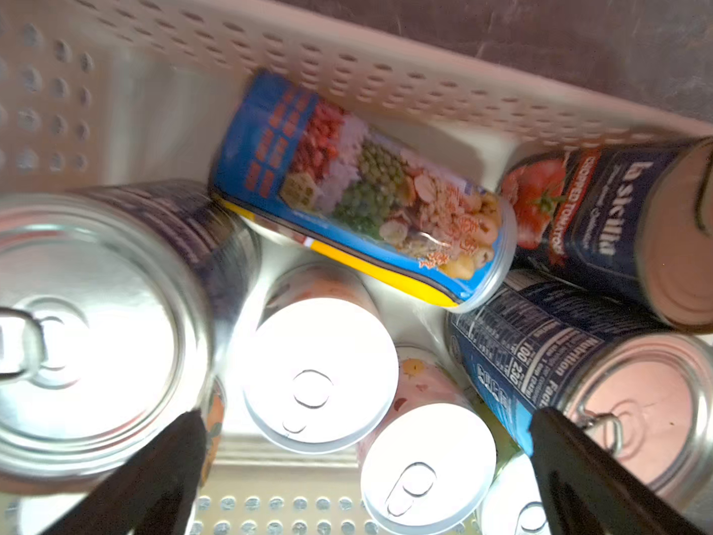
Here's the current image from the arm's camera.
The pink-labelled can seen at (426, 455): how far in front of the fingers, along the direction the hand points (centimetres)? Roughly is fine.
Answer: around 4 centimetres
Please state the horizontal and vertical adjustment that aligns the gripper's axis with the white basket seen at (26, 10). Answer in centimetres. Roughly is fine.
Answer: left 13 centimetres / up 10 centimetres
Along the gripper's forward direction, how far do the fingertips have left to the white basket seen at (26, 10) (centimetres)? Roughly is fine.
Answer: around 9 centimetres
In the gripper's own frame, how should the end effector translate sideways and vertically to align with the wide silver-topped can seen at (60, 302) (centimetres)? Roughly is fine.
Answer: left 9 centimetres / up 3 centimetres
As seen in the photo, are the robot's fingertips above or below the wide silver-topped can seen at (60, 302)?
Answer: below
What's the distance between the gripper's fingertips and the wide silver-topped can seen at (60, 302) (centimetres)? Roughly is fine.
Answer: around 9 centimetres
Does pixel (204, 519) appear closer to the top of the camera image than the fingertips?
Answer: no
